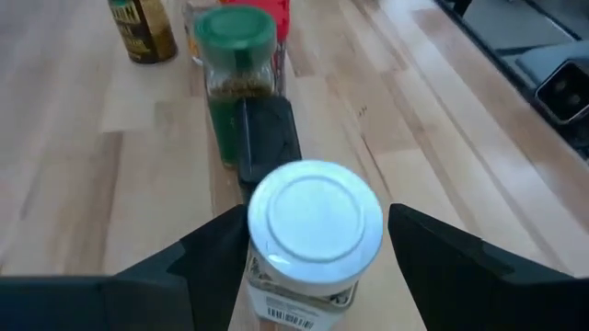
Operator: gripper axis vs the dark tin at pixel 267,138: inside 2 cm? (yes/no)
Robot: no
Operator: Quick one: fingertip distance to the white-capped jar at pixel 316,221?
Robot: The white-capped jar at pixel 316,221 is 15 mm away.
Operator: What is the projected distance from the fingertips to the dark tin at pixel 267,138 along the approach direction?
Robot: Something like 47 mm.
